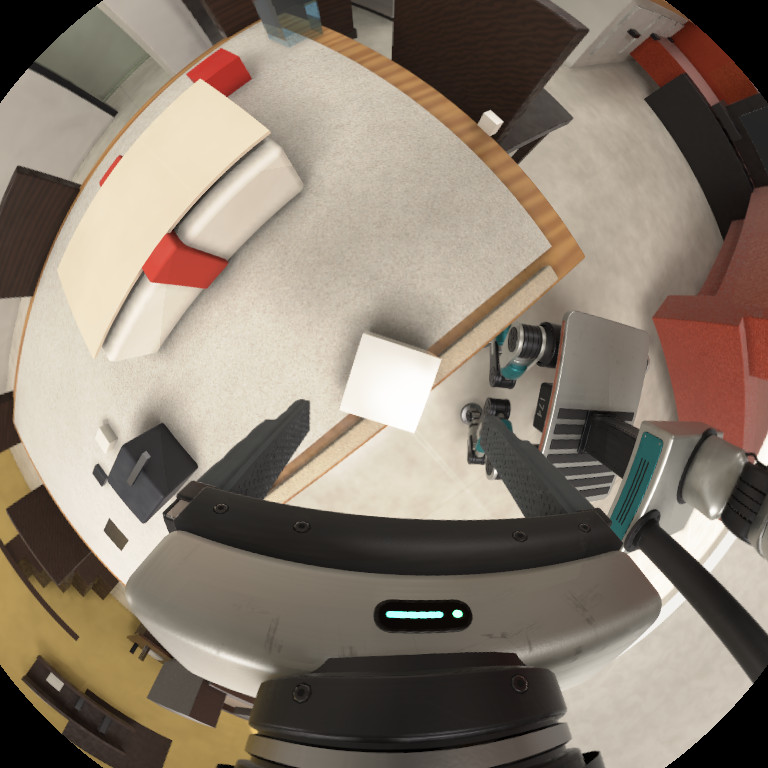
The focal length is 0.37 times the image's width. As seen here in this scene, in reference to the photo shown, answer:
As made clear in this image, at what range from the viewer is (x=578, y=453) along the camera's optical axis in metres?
0.650

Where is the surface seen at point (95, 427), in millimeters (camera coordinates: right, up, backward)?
(-731, -110, -457)

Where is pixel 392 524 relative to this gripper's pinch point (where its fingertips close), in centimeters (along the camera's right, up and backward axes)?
(-0.7, -0.8, 13.6)

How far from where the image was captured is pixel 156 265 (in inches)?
9.83

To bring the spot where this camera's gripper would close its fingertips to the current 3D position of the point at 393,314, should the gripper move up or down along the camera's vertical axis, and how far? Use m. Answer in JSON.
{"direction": "up", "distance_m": 0.132}

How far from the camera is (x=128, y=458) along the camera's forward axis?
33.8 centimetres

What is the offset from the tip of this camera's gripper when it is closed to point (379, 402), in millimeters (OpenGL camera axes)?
(-15, 6, -149)

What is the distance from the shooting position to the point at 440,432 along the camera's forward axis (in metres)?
1.240

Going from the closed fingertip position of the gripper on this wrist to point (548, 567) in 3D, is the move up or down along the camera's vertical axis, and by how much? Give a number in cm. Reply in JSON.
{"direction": "down", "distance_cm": 1.6}

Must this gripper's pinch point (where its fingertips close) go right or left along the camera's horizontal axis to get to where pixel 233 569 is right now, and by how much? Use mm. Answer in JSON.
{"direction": "left", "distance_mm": 42}

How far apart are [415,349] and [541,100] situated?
99.3cm

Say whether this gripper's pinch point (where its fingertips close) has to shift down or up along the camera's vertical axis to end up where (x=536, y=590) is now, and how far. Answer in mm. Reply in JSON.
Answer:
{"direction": "down", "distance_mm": 16}

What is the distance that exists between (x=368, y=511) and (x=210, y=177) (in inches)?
55.57

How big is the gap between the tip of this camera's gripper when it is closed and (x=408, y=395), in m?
0.149

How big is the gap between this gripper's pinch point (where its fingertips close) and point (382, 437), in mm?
1056

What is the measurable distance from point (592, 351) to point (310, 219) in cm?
69.6

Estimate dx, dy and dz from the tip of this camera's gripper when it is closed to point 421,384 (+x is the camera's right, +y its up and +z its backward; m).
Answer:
(0.036, 0.028, -0.144)

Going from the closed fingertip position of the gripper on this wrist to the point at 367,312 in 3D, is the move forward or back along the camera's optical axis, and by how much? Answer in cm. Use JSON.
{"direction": "forward", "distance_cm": 21.0}

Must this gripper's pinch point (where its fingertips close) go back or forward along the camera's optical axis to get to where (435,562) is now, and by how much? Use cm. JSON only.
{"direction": "back", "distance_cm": 14.9}

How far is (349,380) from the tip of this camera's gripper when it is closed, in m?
0.155
